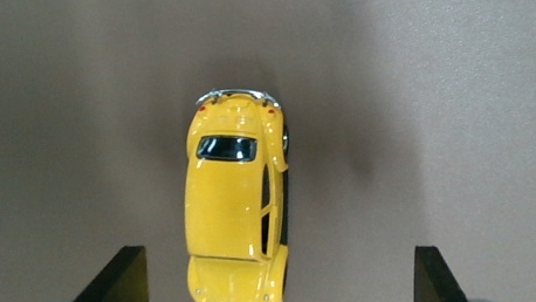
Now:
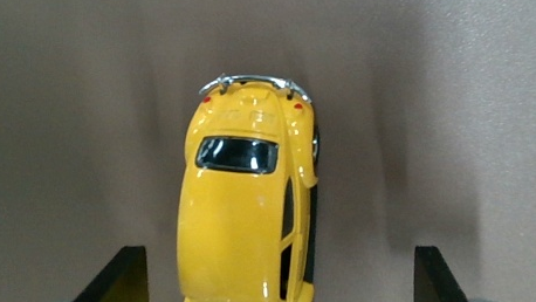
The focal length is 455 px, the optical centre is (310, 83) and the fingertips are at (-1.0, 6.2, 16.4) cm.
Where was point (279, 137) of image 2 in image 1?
[257, 134]
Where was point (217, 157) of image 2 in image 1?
[212, 151]
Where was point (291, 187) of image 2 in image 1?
[268, 171]
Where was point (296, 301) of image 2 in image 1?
[274, 257]
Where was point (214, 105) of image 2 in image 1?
[208, 113]
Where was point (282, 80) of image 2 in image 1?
[258, 91]
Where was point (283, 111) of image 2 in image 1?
[260, 115]
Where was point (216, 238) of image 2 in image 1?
[213, 213]
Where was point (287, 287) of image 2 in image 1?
[267, 245]
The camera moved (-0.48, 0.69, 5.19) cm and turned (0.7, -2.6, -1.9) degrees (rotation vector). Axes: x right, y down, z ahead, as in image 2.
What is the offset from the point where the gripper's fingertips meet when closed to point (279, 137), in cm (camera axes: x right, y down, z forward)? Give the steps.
Match in image 1: (257, 134)
Lens distortion: small
Without the rotation = (257, 134) rotated by (-0.7, 2.6, 1.9) degrees = (276, 138)
Shift in x = 276 - 279 = -3 px, too small to triangulate
Depth by eye ≈ 14.8 cm
Right of the camera = (x - centre x) × depth / focal length = (279 - 310) × 14.8 / 455 = -1.0 cm
Down from the camera = (y - centre y) × depth / focal length = (137 - 83) × 14.8 / 455 = 1.8 cm
Offset = (right, down, depth) - fingertips = (-1.0, 1.8, 14.8) - (-1.0, 6.2, 16.4) = (0.0, -4.4, -1.6) cm
Between the fingers? no
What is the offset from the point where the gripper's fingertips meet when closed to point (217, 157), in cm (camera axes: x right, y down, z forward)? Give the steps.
Match in image 1: (212, 151)
Lens distortion: small
Without the rotation = (212, 151) rotated by (-0.7, 2.6, 1.9) degrees = (231, 153)
Shift in x = 231 - 217 = 14 px
Pixels from centre = 231 - 310 = -79 px
Depth = (focal length × move right - pixels from centre × move ahead) / shift = (455 × (-0.48) - (-79) × 5.19) / 14 = (-218.4 - (-410.01)) / 14 = 191.61 / 14 = 13.7 cm
Right of the camera = (x - centre x) × depth / focal length = (217 - 310) × 13.7 / 455 = -2.8 cm
Down from the camera = (y - centre y) × depth / focal length = (157 - 83) × 13.7 / 455 = 2.2 cm
Offset = (right, down, depth) - fingertips = (-2.8, 2.2, 13.7) - (-1.0, 6.2, 16.4) = (-1.8, -4.0, -2.7) cm
Between the fingers? no
